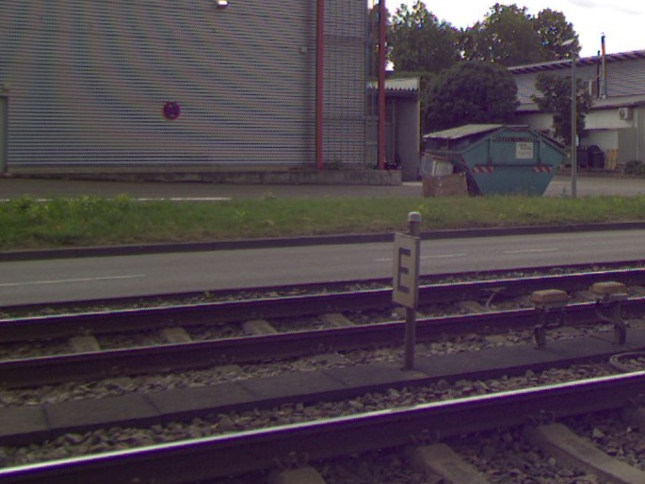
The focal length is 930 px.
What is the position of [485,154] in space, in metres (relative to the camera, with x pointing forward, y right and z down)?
(25.20, 4.49, -2.28)

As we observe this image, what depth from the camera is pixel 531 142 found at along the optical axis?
2591 centimetres

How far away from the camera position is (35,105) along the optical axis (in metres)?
30.2

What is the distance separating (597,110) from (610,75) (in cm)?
795

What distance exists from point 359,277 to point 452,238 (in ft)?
20.2

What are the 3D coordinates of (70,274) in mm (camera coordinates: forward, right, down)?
(11517, -2835, 311)

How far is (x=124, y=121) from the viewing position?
31381 mm

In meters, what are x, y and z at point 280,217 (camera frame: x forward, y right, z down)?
(16.55, -0.68, -0.42)

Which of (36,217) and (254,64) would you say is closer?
(36,217)

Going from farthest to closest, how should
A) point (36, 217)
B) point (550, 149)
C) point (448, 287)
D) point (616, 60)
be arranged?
point (616, 60), point (550, 149), point (36, 217), point (448, 287)

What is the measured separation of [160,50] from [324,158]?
6725mm

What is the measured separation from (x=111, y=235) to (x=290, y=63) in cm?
1939

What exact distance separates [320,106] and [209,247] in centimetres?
1948

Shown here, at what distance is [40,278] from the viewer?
37.0 feet

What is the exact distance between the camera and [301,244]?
49.1 ft

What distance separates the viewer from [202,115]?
1275 inches

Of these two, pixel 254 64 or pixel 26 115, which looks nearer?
pixel 26 115

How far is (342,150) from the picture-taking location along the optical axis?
34.5 meters

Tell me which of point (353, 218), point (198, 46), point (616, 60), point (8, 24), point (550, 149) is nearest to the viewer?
point (353, 218)

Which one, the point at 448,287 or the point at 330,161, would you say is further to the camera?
the point at 330,161

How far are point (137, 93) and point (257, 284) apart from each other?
78.1 feet

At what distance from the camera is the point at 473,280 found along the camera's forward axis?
8646mm

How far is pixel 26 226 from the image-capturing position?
15.1m
